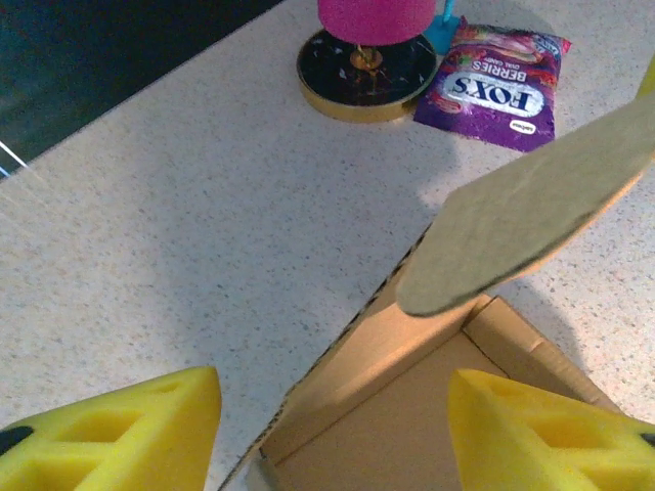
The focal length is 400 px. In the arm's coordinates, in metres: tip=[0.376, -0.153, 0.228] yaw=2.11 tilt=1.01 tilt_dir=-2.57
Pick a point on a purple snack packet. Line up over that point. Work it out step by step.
Purple snack packet: at (496, 87)
Going straight down, the gripper lands at: (350, 448)
Error right in the picture: about 0.153 m
Error up in the picture: about 0.320 m
Picture right, in the arm's axes = (cos(yaw), sin(yaw)) = (cos(2.11), sin(2.11)) = (-0.513, 0.858)
Picture up, in the arm's axes = (-sin(yaw), cos(yaw)) = (-0.858, -0.513)
Move = error right * picture right + error up * picture up = 0.153 * (-0.513, 0.858) + 0.320 * (-0.858, -0.513) = (-0.353, -0.033) m
New position = tip + move = (0.376, -0.153) + (-0.353, -0.033) = (0.023, -0.186) m
Distance to move = sqrt((-0.353)^2 + (-0.033)^2) = 0.355 m
Lined up already (within 0.02 m)? 0.355 >= 0.02, so no
